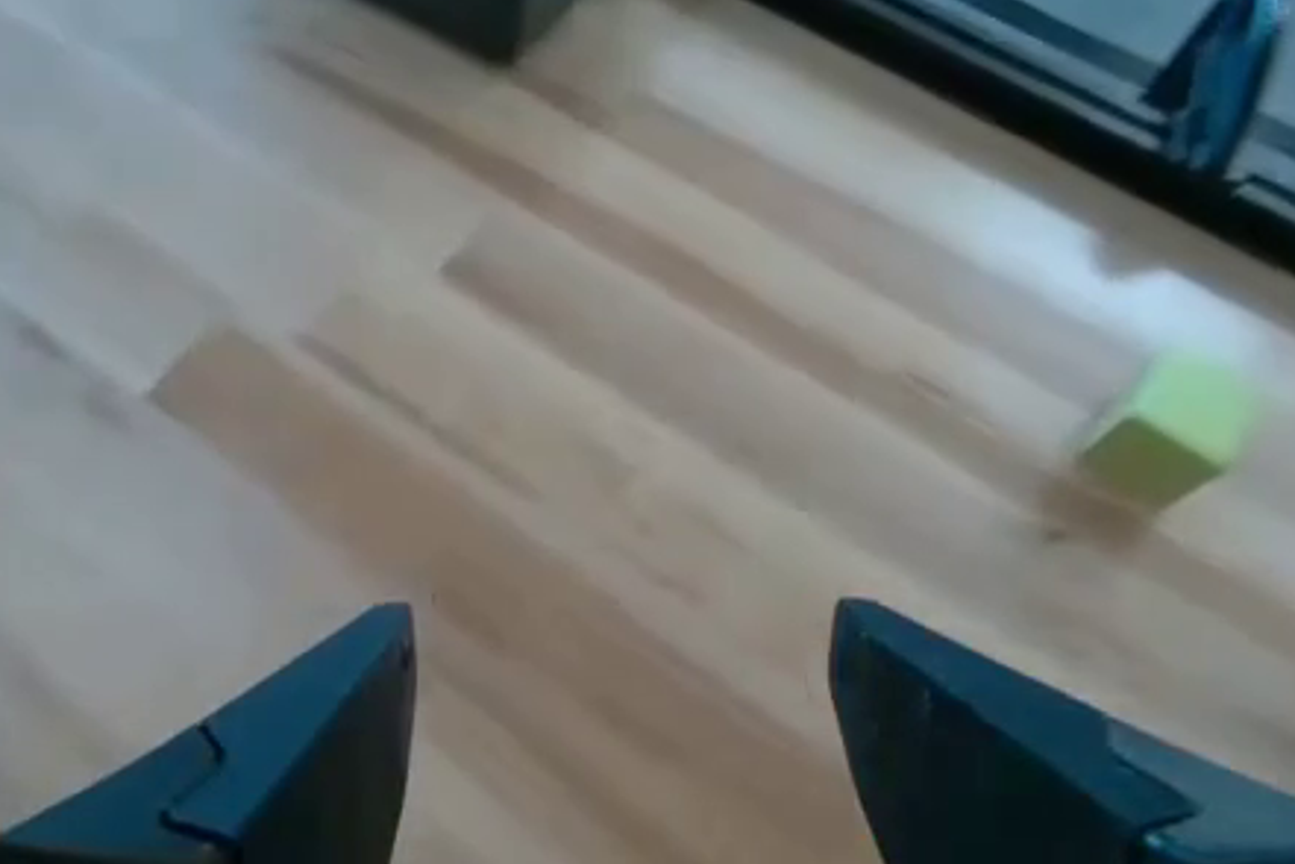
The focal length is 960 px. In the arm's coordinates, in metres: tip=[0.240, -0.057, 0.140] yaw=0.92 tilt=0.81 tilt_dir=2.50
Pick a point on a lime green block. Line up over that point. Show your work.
Lime green block: at (1167, 442)
Spot straight below the gripper: (590, 808)
Error right in the image ≈ 0.167 m
Error up in the image ≈ 0.099 m
Image right, in the arm's axes = (cos(yaw), sin(yaw)) = (cos(0.92), sin(0.92)) = (0.606, 0.796)
Image up, in the arm's axes = (-sin(yaw), cos(yaw)) = (-0.796, 0.606)
Move = error right · image right + error up · image up = 0.167 · (0.606, 0.796) + 0.099 · (-0.796, 0.606) = (0.022, 0.193) m
New position = tip + move = (0.240, -0.057) + (0.022, 0.193) = (0.262, 0.136) m
Length of the move = √(0.022² + 0.193²) = 0.194 m
Already lined up (within 0.02 m)? 0.194 ≥ 0.02, so no
